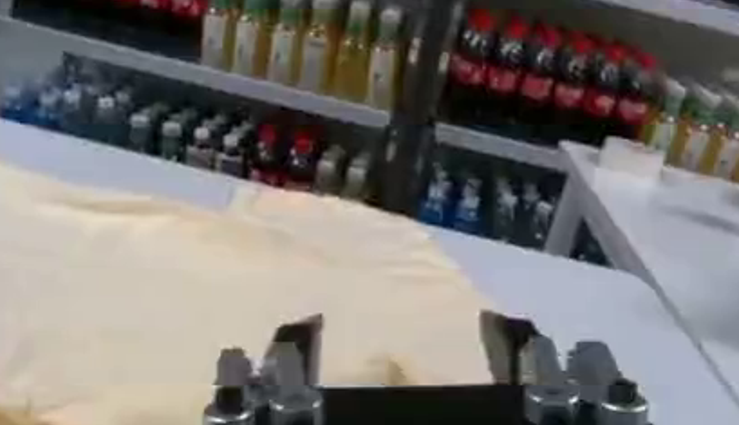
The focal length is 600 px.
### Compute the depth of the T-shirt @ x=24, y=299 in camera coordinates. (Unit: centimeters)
The depth is 34 cm.

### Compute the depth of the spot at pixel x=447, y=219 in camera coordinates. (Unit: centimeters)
The depth is 134 cm.

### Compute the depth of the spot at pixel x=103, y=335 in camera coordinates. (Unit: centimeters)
The depth is 32 cm.

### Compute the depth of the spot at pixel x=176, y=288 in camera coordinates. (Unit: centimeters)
The depth is 38 cm.

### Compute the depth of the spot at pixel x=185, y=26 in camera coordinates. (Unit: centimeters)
The depth is 129 cm.

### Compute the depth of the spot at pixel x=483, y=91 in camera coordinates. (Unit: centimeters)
The depth is 127 cm.

